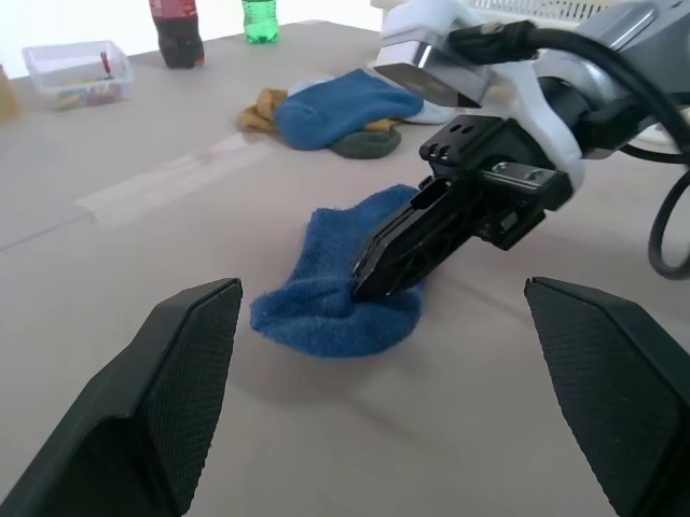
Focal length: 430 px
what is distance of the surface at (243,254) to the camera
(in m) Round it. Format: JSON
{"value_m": 0.27}
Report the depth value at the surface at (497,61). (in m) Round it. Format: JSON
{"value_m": 0.17}
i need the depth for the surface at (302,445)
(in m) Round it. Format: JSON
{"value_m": 0.17}
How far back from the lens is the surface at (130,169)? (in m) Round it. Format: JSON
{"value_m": 0.37}
